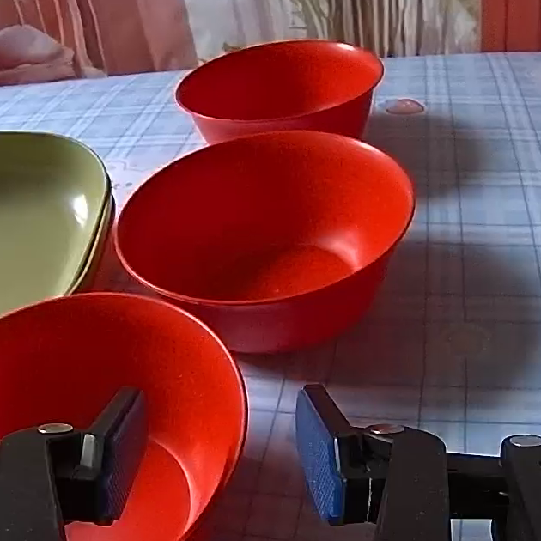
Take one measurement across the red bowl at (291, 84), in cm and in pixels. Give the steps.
Real size ~ 11.8 cm
Opposite edges: (175, 94), (375, 86)
Size in pixels = sqrt((375 - 175)**2 + (94 - 86)**2) = 200 px
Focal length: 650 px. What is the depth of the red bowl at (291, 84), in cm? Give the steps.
Distance = focal length * real size / size in pixels = 650 * 11.8 / 200 = 38.4 cm
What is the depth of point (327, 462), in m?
0.097
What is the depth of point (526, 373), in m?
0.225
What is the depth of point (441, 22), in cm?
54.0
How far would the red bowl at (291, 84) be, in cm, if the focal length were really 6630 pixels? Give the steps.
Distance = focal length * real size / size in pixels = 6630 * 11.8 / 200 = 391.2 cm
